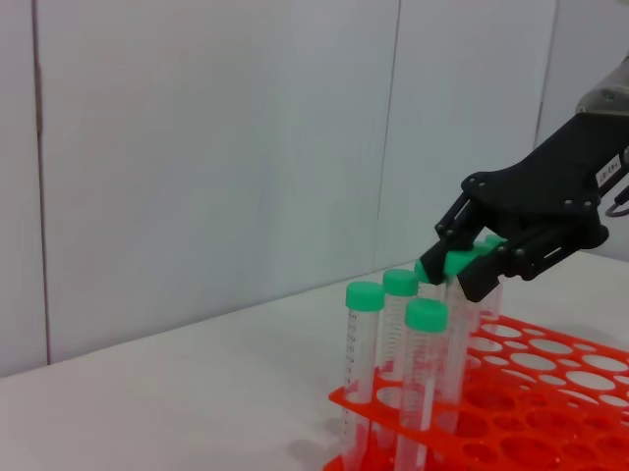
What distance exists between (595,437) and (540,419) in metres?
0.03

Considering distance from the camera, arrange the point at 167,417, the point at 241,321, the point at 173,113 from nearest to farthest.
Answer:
the point at 167,417, the point at 173,113, the point at 241,321

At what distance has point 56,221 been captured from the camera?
17.03 inches

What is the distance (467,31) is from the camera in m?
0.73

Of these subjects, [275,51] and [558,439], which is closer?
[558,439]

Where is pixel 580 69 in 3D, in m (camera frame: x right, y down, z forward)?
(0.392, -0.244, 0.871)

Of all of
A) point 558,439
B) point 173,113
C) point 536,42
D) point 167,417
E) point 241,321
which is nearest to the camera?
point 558,439

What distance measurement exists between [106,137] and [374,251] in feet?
1.21

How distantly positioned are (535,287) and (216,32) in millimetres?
481

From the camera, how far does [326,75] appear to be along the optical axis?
58.2 cm

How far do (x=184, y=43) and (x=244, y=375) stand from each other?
26.1cm

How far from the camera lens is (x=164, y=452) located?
0.36 m

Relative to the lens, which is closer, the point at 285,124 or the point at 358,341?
the point at 358,341

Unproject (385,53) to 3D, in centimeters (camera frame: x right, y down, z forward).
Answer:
(8.2, -19.6, 63.5)

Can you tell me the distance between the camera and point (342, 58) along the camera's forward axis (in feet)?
1.94

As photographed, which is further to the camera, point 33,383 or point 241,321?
point 241,321

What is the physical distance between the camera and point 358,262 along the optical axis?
69.8cm

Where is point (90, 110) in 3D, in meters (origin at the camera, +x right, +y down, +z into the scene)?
(-0.154, -0.091, 0.429)

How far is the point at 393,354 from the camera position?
35.9 centimetres

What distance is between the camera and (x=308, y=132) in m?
0.58

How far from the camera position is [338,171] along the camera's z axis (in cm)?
63.2

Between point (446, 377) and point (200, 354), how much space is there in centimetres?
22.0

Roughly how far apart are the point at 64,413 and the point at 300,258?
0.29 metres
